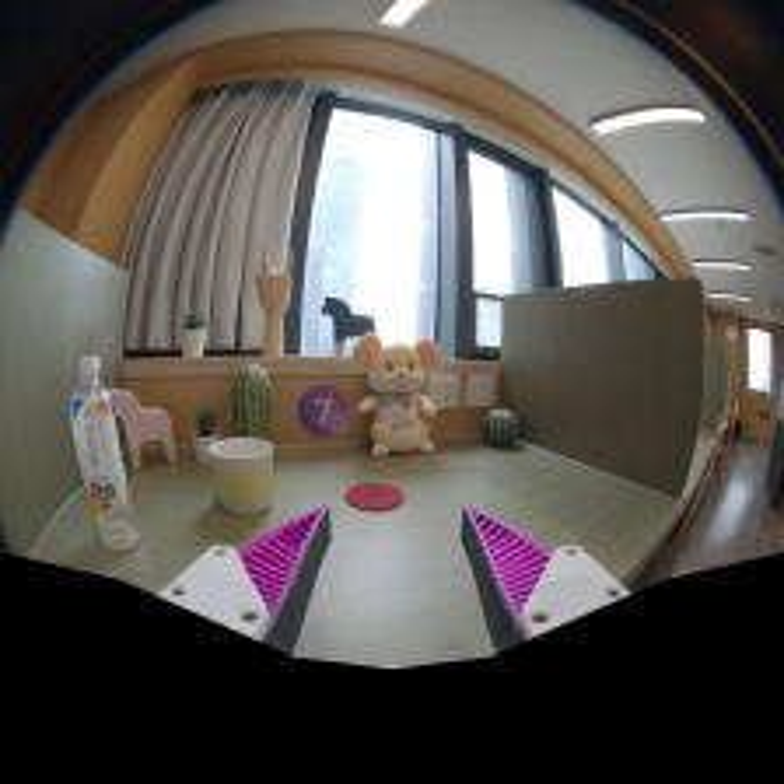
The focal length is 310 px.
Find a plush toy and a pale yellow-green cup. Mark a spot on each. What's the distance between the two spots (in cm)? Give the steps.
Plush toy: pixel (397, 372), depth ~ 62.2 cm
Pale yellow-green cup: pixel (239, 467), depth ~ 33.8 cm
Difference across the image ~ 23.8 cm
Depth difference = 62.2 - 33.8 = 28.4 cm
Straight-line distance = sqrt(difference across the image**2 + depth difference**2) = sqrt(23.8**2 + 28.4**2) = 37.1 cm
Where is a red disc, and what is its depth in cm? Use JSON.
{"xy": [372, 495], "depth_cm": 44.8}
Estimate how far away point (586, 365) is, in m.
0.562
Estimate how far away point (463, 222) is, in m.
1.316
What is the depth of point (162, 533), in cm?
26.1
